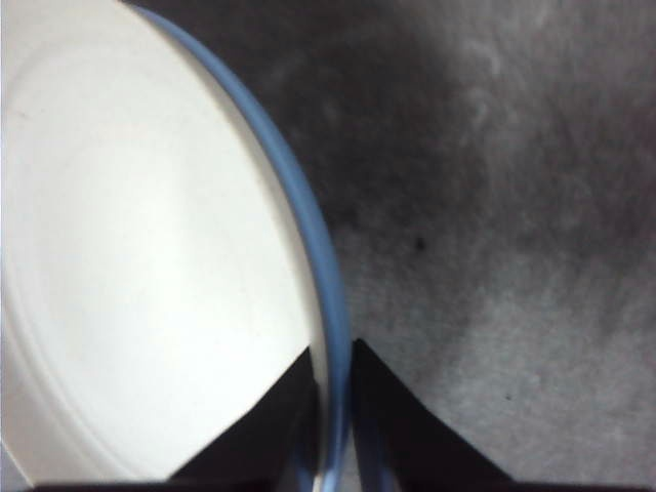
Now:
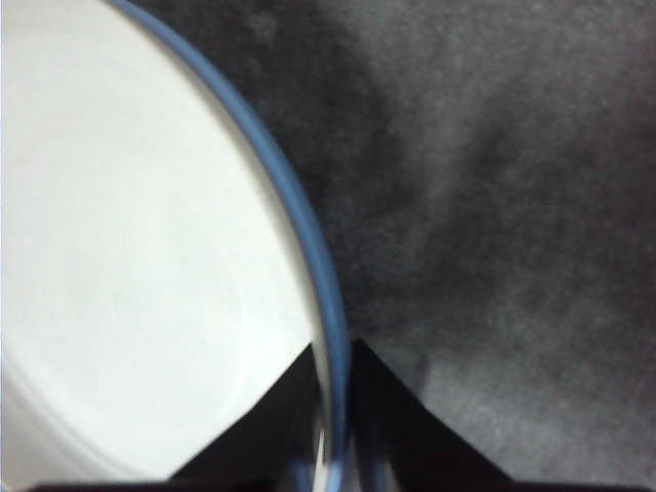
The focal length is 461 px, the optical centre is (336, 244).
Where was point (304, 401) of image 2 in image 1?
on the gripper
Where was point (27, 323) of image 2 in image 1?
out of view
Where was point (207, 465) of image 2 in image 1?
on the gripper
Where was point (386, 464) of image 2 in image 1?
on the gripper
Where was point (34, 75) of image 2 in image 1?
out of view
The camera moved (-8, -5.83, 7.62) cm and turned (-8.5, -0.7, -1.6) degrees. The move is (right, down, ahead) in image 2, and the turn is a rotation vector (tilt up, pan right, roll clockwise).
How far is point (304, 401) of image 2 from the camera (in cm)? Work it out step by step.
Match in image 1: it moves with the camera, so can't triangulate
Depth by eye ≈ 8.9 cm
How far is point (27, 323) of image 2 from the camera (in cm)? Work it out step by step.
Match in image 1: out of view, so can't triangulate
Depth by eye ≈ 19.5 cm
